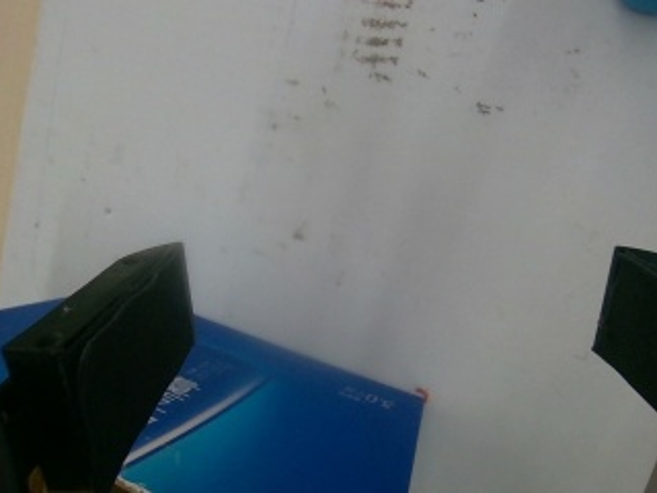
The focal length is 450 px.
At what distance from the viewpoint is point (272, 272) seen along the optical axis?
315 mm

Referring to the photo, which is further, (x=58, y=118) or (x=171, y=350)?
(x=58, y=118)

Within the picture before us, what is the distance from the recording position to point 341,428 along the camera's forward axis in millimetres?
232

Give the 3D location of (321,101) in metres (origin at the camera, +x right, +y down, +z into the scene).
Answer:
(-0.004, -0.096, 0.295)

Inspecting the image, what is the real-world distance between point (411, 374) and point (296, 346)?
0.268ft

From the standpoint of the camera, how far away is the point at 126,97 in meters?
0.334

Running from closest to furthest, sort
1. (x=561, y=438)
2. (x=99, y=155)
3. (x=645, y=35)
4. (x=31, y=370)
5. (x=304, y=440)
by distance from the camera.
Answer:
(x=31, y=370), (x=304, y=440), (x=645, y=35), (x=561, y=438), (x=99, y=155)

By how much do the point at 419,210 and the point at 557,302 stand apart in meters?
0.102

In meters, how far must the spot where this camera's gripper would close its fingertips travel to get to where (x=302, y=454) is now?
0.127

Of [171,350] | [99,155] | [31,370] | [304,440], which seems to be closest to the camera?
[31,370]

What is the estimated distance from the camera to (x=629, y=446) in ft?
0.862

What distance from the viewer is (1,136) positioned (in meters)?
0.385

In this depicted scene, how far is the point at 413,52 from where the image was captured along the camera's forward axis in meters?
0.277

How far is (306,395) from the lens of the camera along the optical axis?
258 mm

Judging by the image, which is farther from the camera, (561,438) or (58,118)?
(58,118)

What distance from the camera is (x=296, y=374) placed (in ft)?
0.921

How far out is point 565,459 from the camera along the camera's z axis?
0.273 m

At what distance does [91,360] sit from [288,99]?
0.867 feet

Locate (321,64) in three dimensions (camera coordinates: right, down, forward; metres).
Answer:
(-0.004, -0.119, 0.293)

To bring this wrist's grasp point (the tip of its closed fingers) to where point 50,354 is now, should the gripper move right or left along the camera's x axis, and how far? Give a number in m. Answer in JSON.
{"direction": "left", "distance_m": 0.050}

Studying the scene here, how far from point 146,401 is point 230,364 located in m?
0.198

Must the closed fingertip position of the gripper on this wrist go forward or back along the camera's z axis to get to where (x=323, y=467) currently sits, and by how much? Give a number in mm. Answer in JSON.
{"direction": "forward", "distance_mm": 84}

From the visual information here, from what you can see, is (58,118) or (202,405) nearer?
(202,405)

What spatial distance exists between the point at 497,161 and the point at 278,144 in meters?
0.144

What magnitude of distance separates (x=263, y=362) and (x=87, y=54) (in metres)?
0.264

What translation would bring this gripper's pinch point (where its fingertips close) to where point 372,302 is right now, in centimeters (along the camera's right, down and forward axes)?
(1.5, 3.0, 18.5)

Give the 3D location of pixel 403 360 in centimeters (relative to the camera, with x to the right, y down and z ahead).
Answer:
(5.0, 7.6, 29.5)
